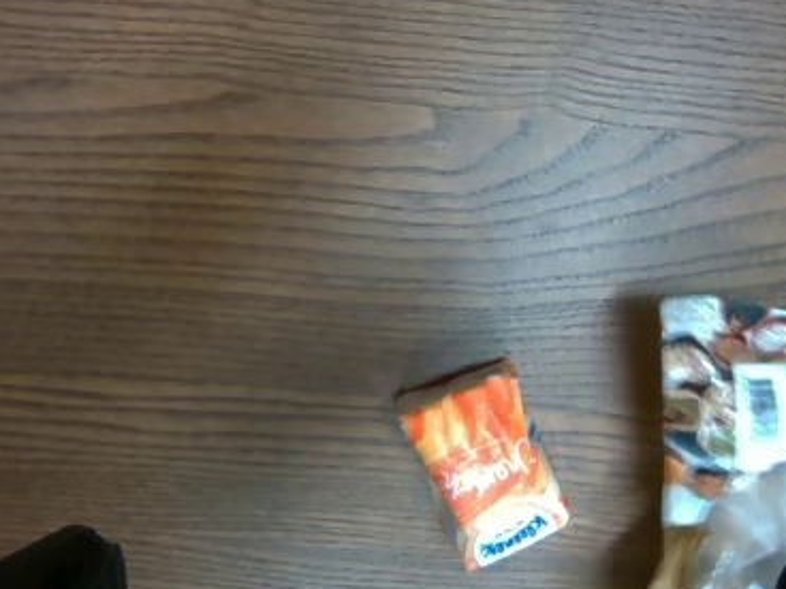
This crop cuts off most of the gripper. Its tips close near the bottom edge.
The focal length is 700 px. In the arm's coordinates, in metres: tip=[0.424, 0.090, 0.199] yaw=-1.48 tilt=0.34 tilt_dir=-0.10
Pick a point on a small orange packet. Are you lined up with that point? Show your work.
Small orange packet: pixel (464, 417)
Spot straight below the gripper: (409, 342)
Gap right in the image ≈ 0.021 m
Gap up in the image ≈ -0.026 m
Image right, in the arm's axes = (cos(yaw), sin(yaw)) = (cos(-1.48), sin(-1.48)) = (0.091, -0.996)
Image up, in the arm's axes = (-sin(yaw), cos(yaw)) = (0.996, 0.091)
Move = gap right × image right + gap up × image up = 0.021 × (0.091, -0.996) + (-0.026) × (0.996, 0.091) = (-0.024, -0.023) m
Goal = tip + move = (0.424, 0.090) + (-0.024, -0.023) = (0.400, 0.067) m
Distance to move = √((-0.024)² + (-0.023)²) = 0.033 m
Lined up (within 0.02 m)? 0.033 ≥ 0.02, so no
